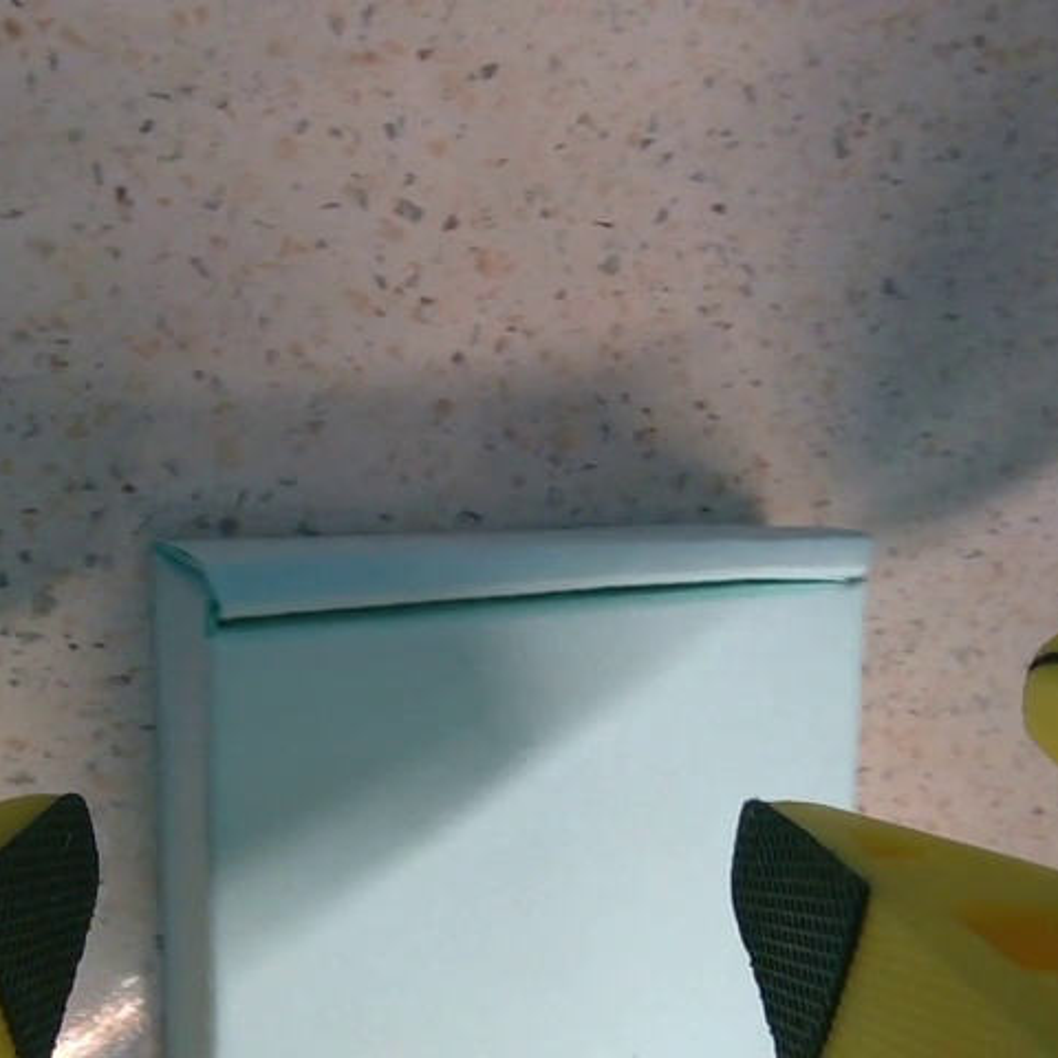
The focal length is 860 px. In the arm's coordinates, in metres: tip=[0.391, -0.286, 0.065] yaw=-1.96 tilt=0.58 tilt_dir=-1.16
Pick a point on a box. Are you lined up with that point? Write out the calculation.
Box: pixel (514, 794)
Going straight down, the gripper lands at: (380, 809)
Offset right in the picture ≈ 0.019 m
Offset up in the picture ≈ -0.001 m
Picture right, in the arm's axes = (cos(yaw), sin(yaw)) = (cos(-1.96), sin(-1.96)) = (-0.379, -0.925)
Picture up, in the arm's axes = (-sin(yaw), cos(yaw)) = (0.925, -0.379)
Move = offset right × picture right + offset up × picture up = 0.019 × (-0.379, -0.925) + (-0.001) × (0.925, -0.379) = (-0.008, -0.017) m
Target = tip + move = (0.391, -0.286) + (-0.008, -0.017) = (0.383, -0.303) m
Length of the move = √((-0.008)² + (-0.017)²) = 0.019 m
Lined up (within 0.02 m)? 0.019 < 0.02, so yes
